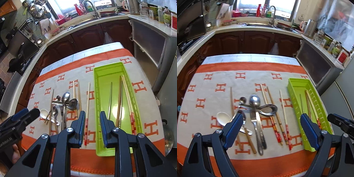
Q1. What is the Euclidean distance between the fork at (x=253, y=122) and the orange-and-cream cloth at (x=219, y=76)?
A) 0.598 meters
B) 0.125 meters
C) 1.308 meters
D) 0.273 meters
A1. D) 0.273 meters

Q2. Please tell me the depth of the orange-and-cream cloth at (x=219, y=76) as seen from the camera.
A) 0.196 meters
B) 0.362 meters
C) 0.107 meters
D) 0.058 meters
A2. B) 0.362 meters

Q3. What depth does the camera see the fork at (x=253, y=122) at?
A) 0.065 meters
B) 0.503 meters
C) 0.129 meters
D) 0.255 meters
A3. D) 0.255 meters

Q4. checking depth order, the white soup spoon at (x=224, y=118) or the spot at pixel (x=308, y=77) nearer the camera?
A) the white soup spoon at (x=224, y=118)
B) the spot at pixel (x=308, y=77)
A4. A) the white soup spoon at (x=224, y=118)

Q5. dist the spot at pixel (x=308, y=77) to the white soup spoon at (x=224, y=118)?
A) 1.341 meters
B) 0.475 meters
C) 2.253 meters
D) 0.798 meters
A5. B) 0.475 meters

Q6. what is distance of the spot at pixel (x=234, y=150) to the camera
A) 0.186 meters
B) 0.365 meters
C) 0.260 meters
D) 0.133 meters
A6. A) 0.186 meters

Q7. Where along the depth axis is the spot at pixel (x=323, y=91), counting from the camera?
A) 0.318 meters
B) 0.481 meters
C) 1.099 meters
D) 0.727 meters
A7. D) 0.727 meters

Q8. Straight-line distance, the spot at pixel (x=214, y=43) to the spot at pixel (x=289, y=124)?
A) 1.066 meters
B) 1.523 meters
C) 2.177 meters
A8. A) 1.066 meters

